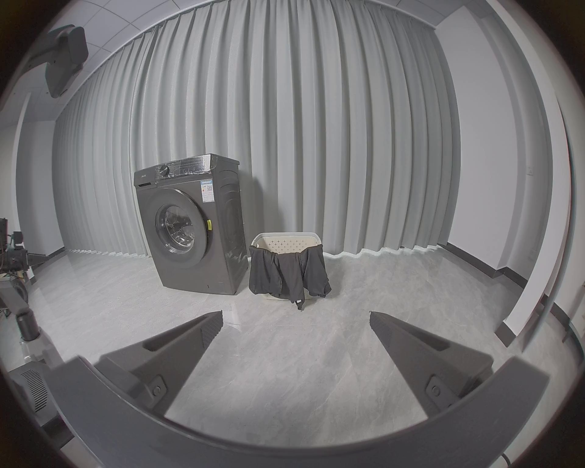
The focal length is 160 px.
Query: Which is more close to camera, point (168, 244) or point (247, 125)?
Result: point (168, 244)
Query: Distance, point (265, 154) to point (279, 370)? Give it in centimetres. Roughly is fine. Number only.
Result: 135
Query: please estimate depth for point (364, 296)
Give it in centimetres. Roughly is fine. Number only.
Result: 93
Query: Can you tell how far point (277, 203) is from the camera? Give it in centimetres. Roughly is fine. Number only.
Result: 136
